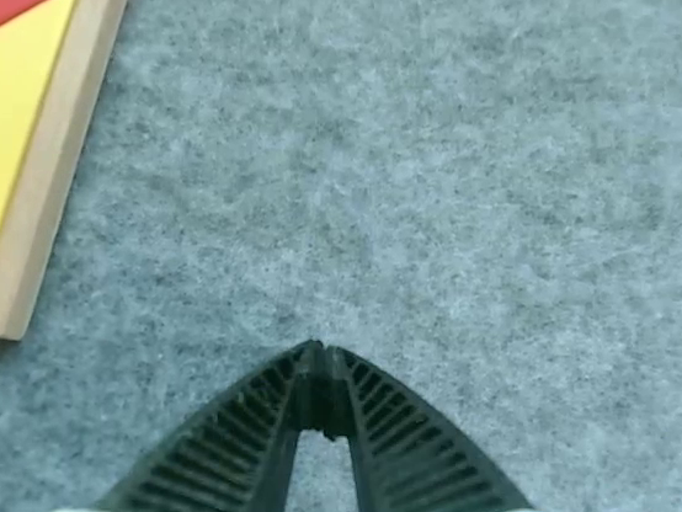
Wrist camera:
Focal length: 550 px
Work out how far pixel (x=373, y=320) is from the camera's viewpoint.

14.9cm.

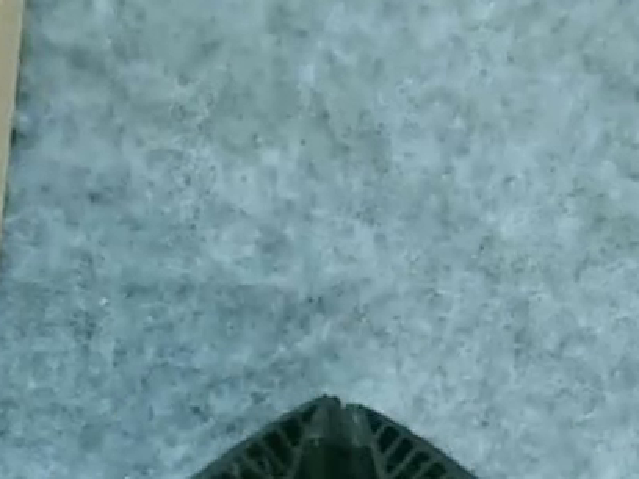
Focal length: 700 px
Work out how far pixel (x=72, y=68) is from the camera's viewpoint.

14.9cm.

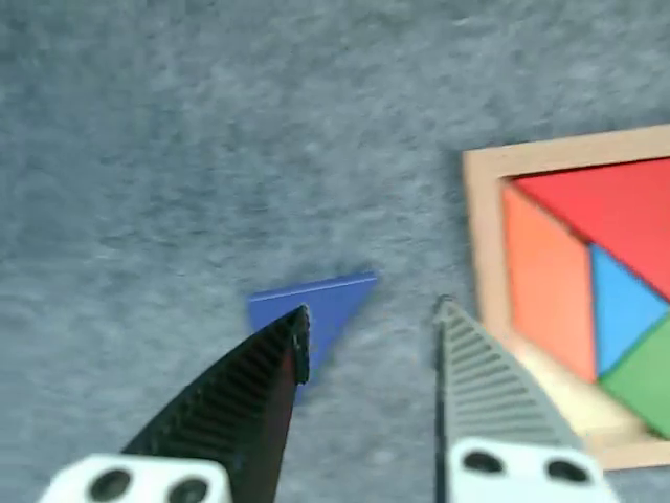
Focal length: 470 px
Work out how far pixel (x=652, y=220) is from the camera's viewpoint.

15.2cm.

